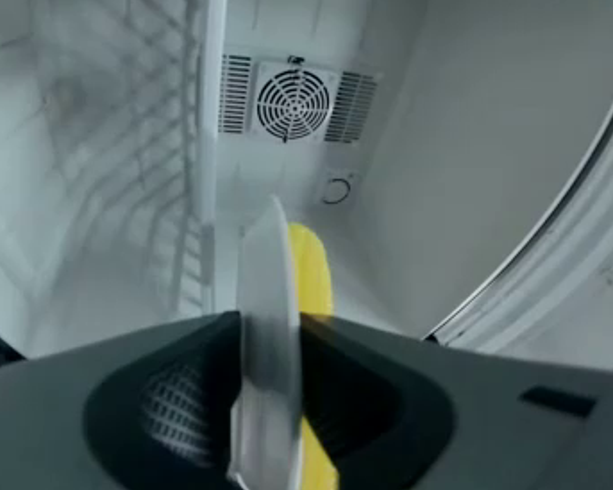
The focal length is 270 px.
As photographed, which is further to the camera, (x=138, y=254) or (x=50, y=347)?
(x=138, y=254)

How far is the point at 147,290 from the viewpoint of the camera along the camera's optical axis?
267 millimetres

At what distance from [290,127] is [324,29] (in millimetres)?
112

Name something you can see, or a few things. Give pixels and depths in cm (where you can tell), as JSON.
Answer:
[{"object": "corn", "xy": [310, 274]}, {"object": "round fan vent", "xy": [292, 102], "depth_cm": 25.0}, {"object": "wire shelf", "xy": [151, 84]}, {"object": "plate", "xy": [268, 342]}]

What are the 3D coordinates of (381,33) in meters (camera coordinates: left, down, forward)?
(-0.086, -0.216, 0.224)

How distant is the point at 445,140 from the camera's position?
0.802 feet

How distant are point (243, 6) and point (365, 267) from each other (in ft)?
1.11

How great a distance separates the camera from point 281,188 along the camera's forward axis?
0.36 m

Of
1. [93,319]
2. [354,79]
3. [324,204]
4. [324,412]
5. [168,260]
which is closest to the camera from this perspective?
[324,412]

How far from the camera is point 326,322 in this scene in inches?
4.01

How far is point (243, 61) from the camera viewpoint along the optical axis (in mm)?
217

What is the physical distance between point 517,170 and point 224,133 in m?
0.29

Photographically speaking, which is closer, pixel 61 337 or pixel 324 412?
pixel 324 412

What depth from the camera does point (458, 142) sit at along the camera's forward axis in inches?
9.11

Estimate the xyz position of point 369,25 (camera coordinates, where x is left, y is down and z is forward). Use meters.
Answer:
(-0.072, -0.218, 0.217)

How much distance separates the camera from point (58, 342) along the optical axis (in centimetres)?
19.4

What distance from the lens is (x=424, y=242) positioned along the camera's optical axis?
0.959 ft

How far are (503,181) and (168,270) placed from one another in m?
0.34
